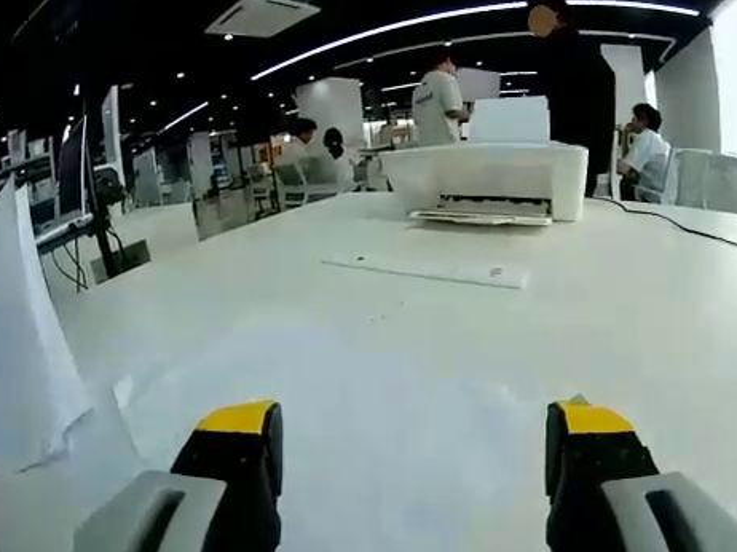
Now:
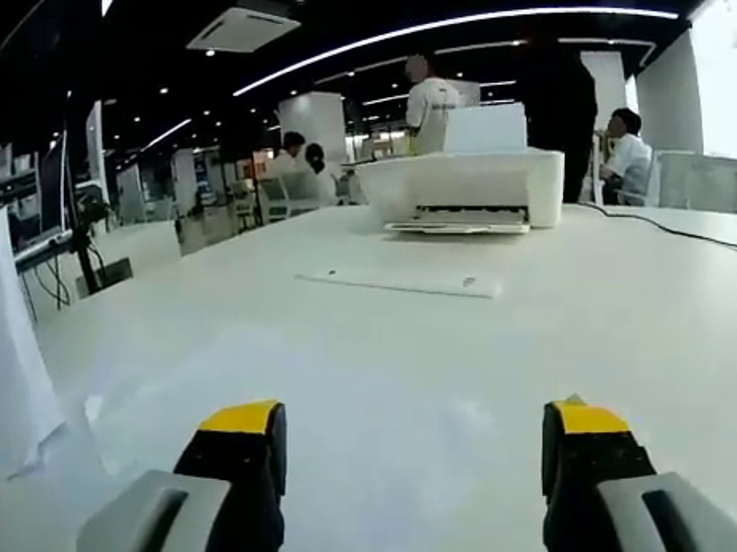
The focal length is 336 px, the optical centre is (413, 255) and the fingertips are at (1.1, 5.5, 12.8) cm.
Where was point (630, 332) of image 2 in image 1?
[647, 328]
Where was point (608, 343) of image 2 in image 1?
[625, 338]
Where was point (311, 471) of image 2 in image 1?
[323, 460]
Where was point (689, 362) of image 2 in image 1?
[699, 361]
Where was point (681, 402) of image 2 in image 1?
[688, 401]
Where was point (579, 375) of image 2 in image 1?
[591, 372]
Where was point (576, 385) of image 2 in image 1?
[584, 384]
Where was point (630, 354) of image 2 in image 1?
[645, 351]
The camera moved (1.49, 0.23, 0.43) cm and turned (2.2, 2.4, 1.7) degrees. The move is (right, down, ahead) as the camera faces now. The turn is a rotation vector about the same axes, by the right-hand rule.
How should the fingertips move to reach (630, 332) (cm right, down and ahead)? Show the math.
Match in image 1: (647, 328)
Lens distortion: too large to triangulate
Depth ≈ 24.3 cm
Right of the camera ≈ 19.0 cm
Down from the camera ≈ 6.8 cm
From the fingertips = (right, down, depth) - fingertips = (19.0, 6.8, 24.3) - (1.1, 5.5, 12.8) = (17.9, 1.3, 11.5) cm
Between the fingers? no
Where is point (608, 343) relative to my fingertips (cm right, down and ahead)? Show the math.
Match in image 1: (625, 338)
Lens distortion: too large to triangulate
Depth ≈ 23.5 cm
Right of the camera ≈ 16.0 cm
Down from the camera ≈ 7.3 cm
From the fingertips = (right, down, depth) - fingertips = (16.0, 7.3, 23.5) - (1.1, 5.5, 12.8) = (14.9, 1.8, 10.7) cm
Between the fingers? no
